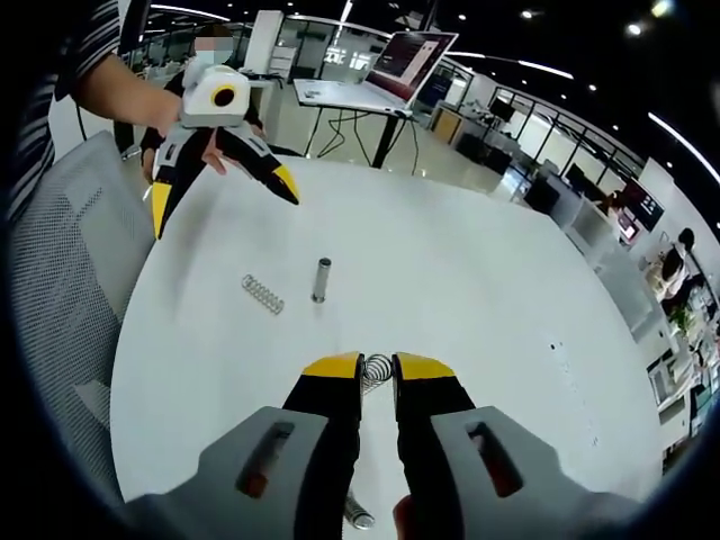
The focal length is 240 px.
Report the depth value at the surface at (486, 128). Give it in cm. approx. 389.9 centimeters
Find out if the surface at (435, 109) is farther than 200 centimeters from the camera yes
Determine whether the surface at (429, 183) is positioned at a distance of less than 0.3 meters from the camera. no
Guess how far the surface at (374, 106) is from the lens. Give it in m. approx. 0.469 meters
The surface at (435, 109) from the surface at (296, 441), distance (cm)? approx. 546.5 centimeters
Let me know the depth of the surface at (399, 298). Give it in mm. approx. 298 millimeters
